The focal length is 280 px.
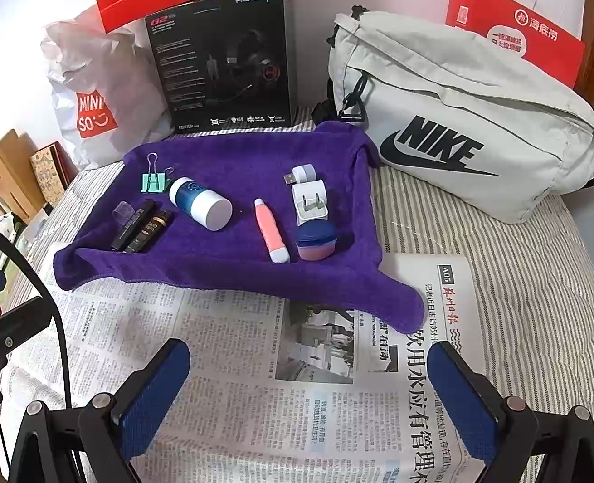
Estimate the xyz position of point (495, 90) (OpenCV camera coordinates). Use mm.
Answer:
(215, -174, 216)

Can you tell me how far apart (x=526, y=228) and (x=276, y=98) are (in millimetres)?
405

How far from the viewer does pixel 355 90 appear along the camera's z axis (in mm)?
285

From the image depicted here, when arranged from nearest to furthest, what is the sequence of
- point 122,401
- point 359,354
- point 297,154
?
point 122,401, point 359,354, point 297,154

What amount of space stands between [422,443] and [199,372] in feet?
0.604

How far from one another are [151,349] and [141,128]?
368mm

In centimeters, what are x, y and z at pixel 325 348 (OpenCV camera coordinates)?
(2.2, 8.5, 20.9)

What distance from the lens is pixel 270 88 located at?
37.4 cm

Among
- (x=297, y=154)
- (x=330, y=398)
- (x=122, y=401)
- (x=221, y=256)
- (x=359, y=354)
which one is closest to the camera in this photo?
(x=122, y=401)

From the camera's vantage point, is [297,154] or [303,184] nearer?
[303,184]

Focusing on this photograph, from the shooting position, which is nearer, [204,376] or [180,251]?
[204,376]

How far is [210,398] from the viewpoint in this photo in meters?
0.186

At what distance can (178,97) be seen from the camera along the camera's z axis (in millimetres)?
388

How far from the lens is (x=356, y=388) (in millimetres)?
186

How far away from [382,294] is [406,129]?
19.3 centimetres

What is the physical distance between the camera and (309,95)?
46.6 centimetres

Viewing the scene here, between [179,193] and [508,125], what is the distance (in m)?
0.366

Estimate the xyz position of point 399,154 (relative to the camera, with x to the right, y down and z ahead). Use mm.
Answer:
(123, -107, 310)

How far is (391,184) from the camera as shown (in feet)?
1.077

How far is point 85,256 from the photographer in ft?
0.807

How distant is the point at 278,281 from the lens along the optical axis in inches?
8.68

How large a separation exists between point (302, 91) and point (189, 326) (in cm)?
43.4
